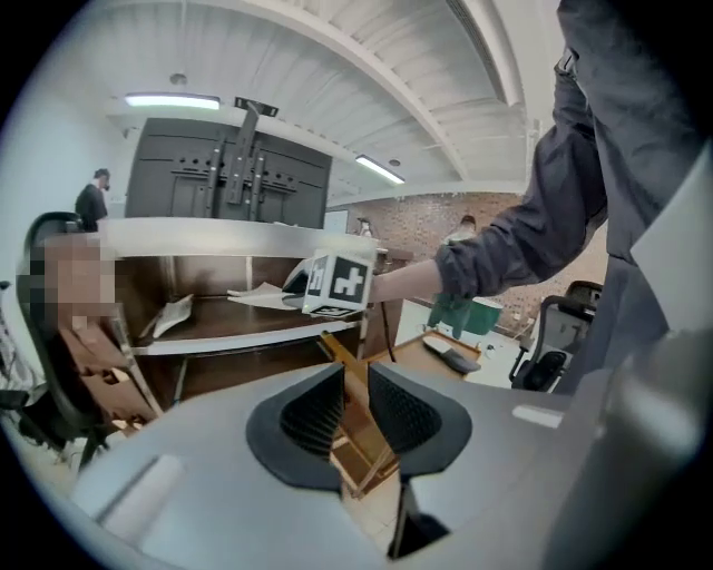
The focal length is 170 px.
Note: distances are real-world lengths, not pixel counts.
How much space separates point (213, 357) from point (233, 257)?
1.639ft

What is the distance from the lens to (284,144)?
0.790m

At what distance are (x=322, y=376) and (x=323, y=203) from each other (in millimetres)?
1177

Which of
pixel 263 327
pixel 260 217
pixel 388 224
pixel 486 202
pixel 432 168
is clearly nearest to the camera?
pixel 263 327

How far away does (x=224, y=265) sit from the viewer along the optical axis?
0.642 meters

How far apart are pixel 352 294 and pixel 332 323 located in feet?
1.310

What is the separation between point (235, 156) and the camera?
600 millimetres

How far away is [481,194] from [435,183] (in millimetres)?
1118

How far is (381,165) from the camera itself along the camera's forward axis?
261.3 centimetres

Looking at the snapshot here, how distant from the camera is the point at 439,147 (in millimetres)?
2266

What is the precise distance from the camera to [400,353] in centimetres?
66.0

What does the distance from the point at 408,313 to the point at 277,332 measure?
9.585ft

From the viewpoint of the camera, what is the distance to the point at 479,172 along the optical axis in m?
2.509

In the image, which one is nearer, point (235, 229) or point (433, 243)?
point (235, 229)

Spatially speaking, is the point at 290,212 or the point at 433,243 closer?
the point at 290,212

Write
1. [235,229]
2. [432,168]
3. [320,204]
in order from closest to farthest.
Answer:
[235,229] → [320,204] → [432,168]

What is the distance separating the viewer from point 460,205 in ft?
9.886

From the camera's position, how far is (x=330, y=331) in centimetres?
56.7

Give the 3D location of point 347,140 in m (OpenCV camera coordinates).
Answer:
(-0.205, -2.676, 2.591)

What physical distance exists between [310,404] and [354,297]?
14.3 centimetres

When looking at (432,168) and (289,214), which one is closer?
(289,214)

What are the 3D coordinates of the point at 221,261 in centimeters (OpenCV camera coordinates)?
(-61.2, -10.0, 62.9)

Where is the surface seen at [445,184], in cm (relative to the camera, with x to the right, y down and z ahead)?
(195.6, -223.6, 321.8)
